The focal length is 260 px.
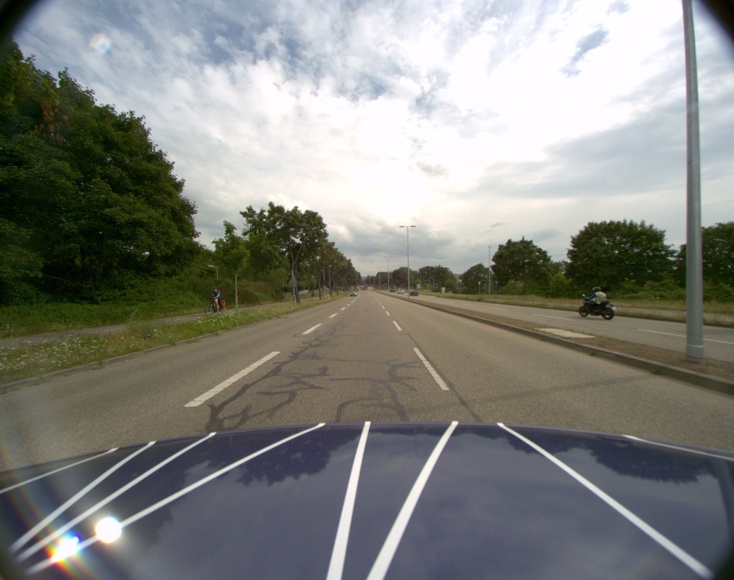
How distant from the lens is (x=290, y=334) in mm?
10469

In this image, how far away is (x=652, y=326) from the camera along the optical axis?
1101 cm

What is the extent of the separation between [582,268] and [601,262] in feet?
30.5

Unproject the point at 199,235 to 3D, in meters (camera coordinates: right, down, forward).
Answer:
(-12.60, -4.29, 19.27)

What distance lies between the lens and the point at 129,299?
14.4 m

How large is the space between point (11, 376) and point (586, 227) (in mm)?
54847

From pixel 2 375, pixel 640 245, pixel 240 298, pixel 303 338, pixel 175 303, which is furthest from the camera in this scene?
pixel 640 245

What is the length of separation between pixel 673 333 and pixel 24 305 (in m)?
25.4

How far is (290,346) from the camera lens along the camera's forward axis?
26.8ft

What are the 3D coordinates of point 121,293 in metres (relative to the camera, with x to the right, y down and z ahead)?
(-13.88, 0.02, 14.47)

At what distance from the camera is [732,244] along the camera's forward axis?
29235 mm

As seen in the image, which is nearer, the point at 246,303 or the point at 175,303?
the point at 175,303

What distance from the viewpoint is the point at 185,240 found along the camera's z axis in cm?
1813

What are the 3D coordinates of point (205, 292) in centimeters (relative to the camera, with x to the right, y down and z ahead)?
(-1365, -3, 2153)

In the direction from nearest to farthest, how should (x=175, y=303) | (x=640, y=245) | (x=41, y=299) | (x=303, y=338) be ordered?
1. (x=303, y=338)
2. (x=41, y=299)
3. (x=175, y=303)
4. (x=640, y=245)

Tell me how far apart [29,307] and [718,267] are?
60.3m

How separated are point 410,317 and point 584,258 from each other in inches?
1486

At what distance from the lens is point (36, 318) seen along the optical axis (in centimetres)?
1063

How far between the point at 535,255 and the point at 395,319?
147 ft

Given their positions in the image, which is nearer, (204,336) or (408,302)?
(204,336)

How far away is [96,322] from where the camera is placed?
1193cm

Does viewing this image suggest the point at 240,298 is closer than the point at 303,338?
No

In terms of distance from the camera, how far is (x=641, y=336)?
8.65m
